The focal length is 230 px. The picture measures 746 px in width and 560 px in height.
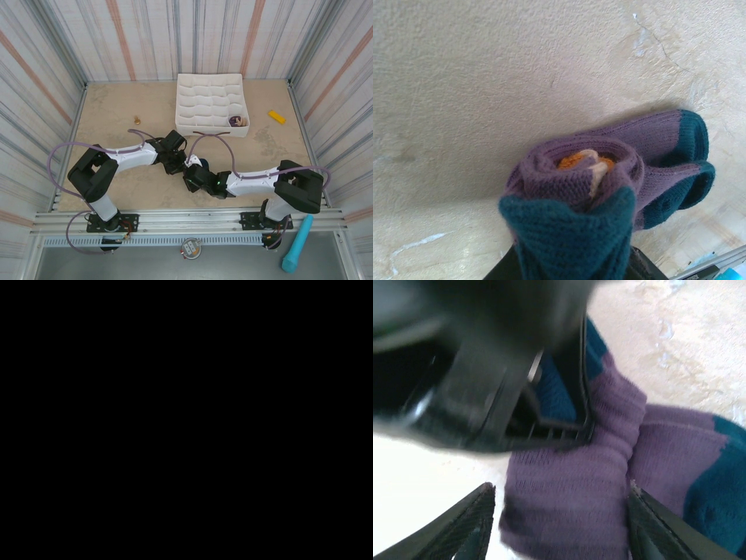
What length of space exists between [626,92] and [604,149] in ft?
0.096

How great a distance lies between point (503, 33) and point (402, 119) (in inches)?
1.56

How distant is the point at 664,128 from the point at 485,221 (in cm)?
9.8

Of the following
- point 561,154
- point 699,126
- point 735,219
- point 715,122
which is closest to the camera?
point 561,154

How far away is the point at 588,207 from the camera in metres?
0.072

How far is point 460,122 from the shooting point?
75mm

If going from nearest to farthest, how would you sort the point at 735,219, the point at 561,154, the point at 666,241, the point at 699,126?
the point at 561,154
the point at 699,126
the point at 666,241
the point at 735,219

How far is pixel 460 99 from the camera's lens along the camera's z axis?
0.072 m

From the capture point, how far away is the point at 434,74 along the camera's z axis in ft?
0.214

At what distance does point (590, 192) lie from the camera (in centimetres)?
7.3

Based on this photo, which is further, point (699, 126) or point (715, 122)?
point (715, 122)

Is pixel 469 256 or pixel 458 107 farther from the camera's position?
pixel 469 256

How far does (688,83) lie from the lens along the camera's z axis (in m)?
0.119

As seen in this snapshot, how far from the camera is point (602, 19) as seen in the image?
80 millimetres

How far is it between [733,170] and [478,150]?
0.769ft

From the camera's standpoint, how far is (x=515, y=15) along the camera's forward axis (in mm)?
67

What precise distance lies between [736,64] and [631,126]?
8.0cm

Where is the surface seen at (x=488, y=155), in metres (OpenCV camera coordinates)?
(-0.026, 0.006, 0.086)

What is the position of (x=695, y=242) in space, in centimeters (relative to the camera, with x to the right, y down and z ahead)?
(16.8, 12.7, 27.4)

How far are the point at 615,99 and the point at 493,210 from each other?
0.241 ft

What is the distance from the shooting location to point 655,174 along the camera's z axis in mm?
98

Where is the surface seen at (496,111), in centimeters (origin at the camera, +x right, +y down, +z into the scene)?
(-2.1, -0.9, 7.9)
